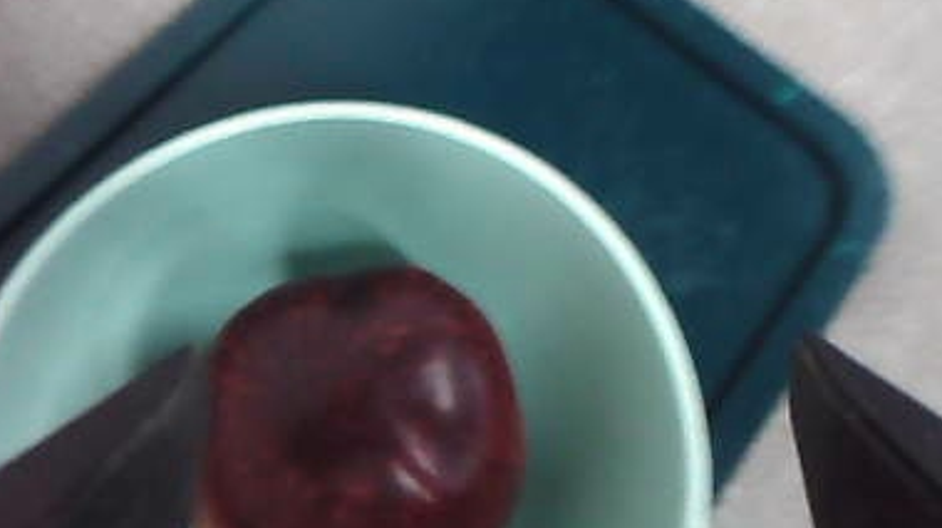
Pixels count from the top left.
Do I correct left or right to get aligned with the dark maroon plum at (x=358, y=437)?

left

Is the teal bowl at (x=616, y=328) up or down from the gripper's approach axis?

down

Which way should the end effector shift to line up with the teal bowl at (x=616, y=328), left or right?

right

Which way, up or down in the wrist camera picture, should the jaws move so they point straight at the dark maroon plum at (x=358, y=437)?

down

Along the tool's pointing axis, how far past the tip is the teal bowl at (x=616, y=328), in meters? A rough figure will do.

0.08

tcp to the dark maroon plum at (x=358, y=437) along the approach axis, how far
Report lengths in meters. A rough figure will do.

0.05

